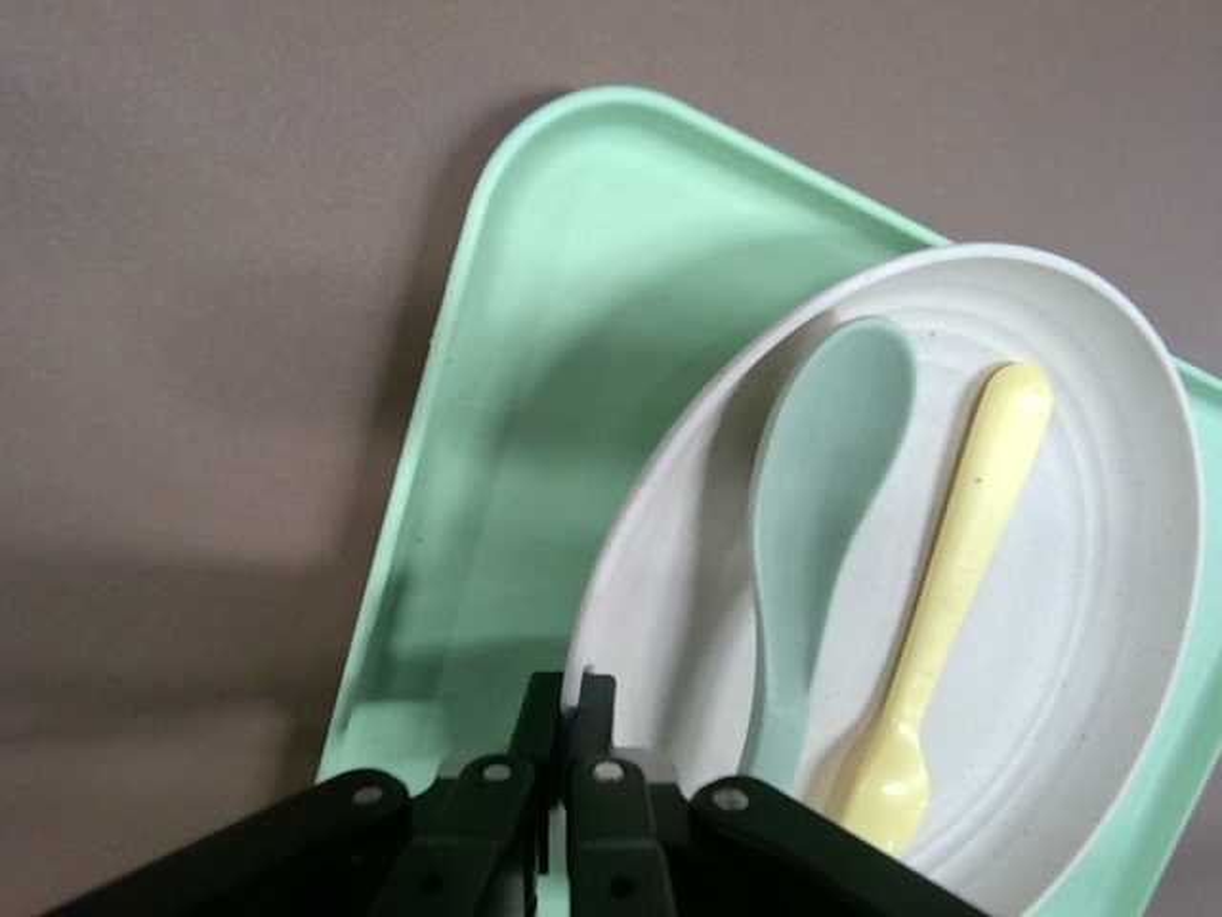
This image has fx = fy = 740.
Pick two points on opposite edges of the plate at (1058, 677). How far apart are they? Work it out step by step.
Physical span ~ 14.4 cm
Edge pixels: (814, 796), (1034, 250)
Apparent span = sqrt((1034 - 814)**2 + (796 - 250)**2) = 589 px
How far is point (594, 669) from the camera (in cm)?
15.5
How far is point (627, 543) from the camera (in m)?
0.152
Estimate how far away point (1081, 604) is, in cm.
21.0
